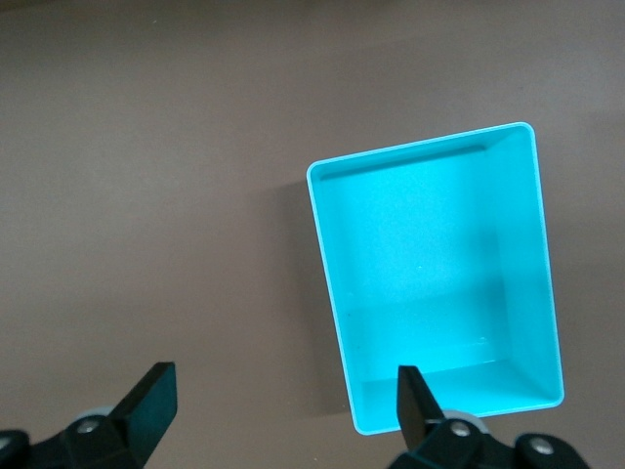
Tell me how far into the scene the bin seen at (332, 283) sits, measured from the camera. 44.7 cm
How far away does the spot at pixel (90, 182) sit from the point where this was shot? 52.3 cm
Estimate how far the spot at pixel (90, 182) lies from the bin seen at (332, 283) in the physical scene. 36.7 cm
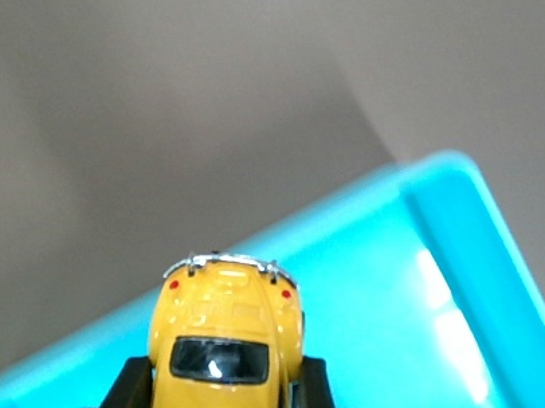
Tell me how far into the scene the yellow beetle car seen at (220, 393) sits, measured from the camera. 13.9 cm
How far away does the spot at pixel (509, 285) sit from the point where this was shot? 26.7 cm
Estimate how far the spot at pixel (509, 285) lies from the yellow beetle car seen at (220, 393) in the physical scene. 18.6 cm
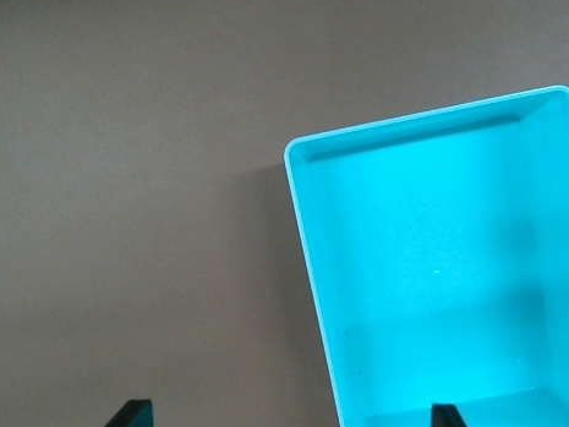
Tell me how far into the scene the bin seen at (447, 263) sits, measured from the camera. 48.7 cm
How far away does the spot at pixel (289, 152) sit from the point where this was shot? 40.6 cm
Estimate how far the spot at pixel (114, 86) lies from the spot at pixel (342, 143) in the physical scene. 24.9 cm
